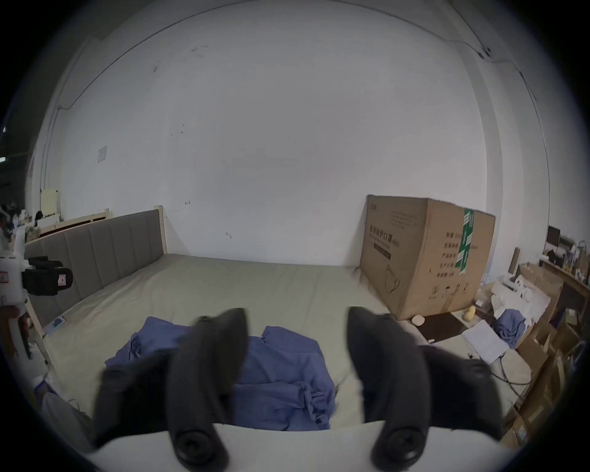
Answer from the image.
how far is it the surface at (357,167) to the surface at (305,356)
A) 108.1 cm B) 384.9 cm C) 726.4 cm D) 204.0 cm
A)
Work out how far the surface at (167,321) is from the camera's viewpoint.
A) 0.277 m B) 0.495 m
B)
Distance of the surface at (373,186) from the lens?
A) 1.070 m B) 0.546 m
A)
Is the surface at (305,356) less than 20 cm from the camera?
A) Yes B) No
B)
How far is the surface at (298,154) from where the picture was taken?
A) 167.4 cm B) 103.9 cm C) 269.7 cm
B)
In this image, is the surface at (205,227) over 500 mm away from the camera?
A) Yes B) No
A)
